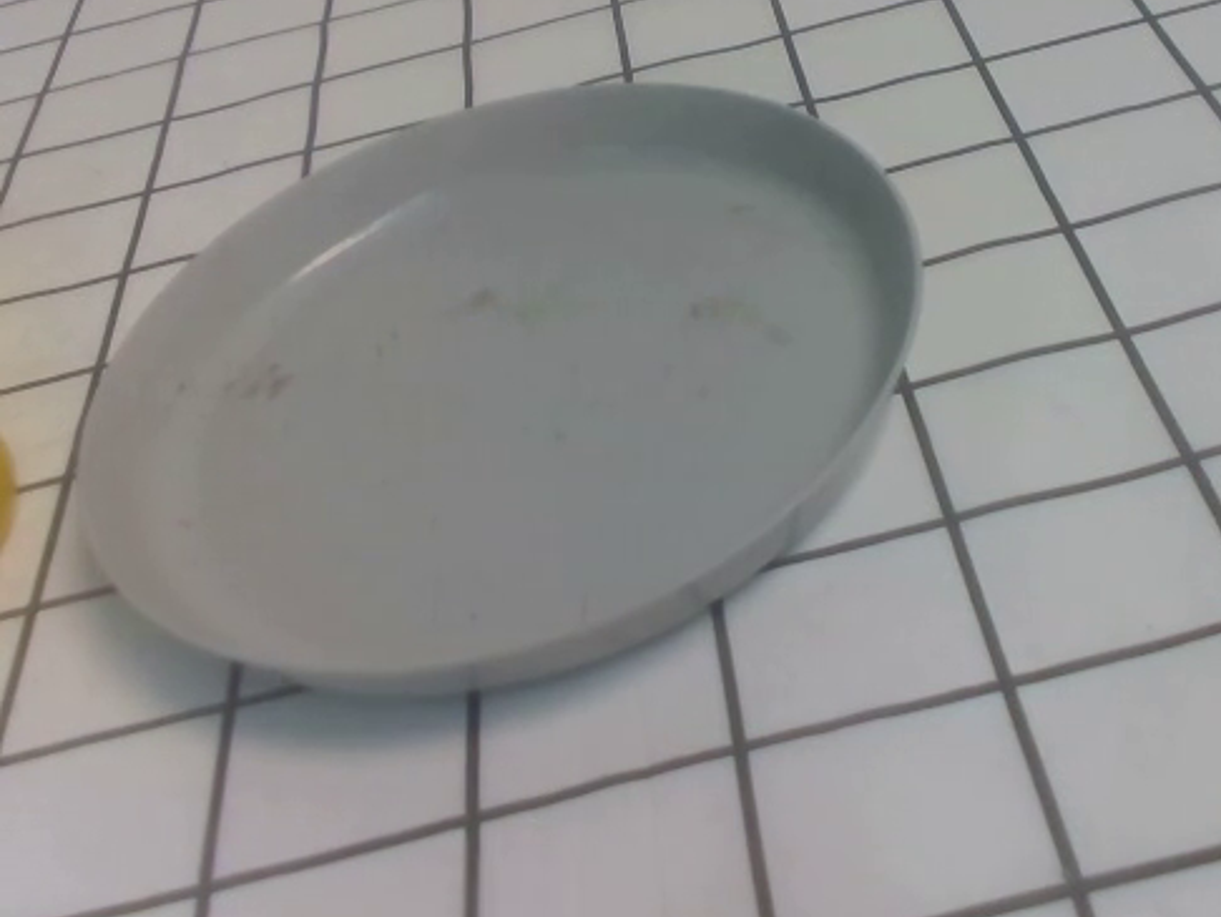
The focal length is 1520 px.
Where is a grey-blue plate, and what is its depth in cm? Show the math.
Pixel: (506, 373)
Endpoints: (83, 520), (918, 269)
Size in the image = √((918 - 83)² + (520 - 269)²) = 872 px
Actual size ≈ 18.7 cm
Depth = focal length × actual size / size in the image = 1520 × 18.7 / 872 = 32.6 cm
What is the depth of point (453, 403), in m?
0.35
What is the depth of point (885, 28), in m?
0.45
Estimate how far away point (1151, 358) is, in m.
0.33
